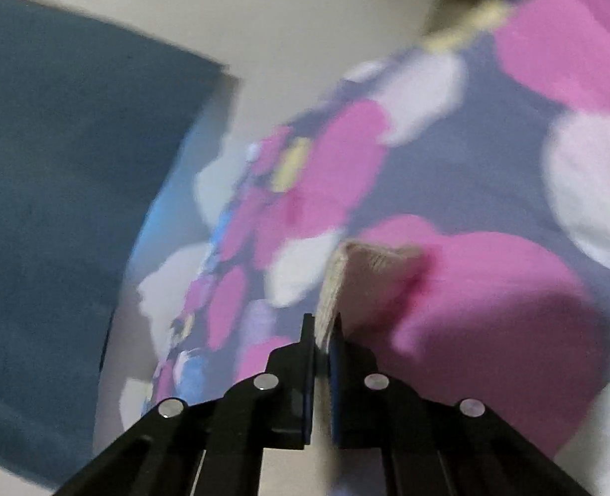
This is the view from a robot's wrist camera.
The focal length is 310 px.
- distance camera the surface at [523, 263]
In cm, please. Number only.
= 9
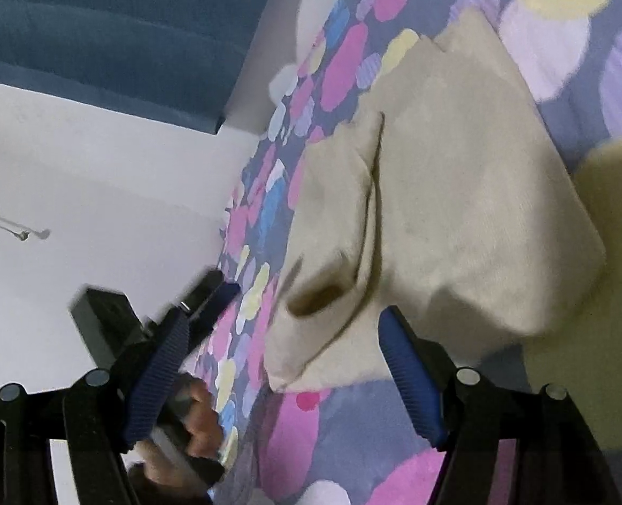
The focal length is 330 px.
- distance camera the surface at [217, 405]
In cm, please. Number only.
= 54
